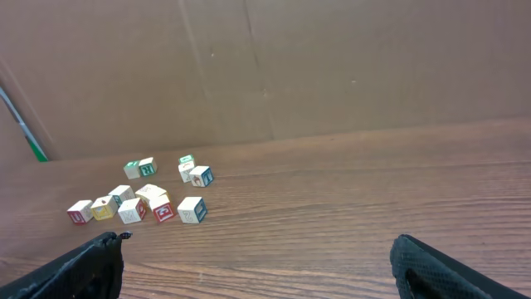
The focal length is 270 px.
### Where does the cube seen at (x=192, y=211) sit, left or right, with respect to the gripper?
Left

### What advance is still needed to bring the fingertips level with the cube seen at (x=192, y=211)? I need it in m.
0.261m

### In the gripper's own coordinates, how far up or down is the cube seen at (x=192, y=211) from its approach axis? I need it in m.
Down by 0.186m

